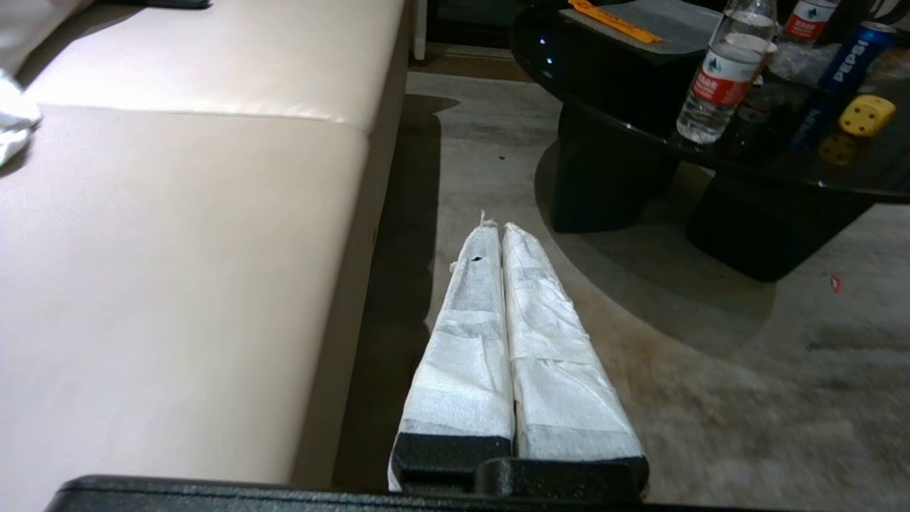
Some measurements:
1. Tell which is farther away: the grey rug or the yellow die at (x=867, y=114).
the grey rug
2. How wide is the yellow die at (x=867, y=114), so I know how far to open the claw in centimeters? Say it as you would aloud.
six centimetres
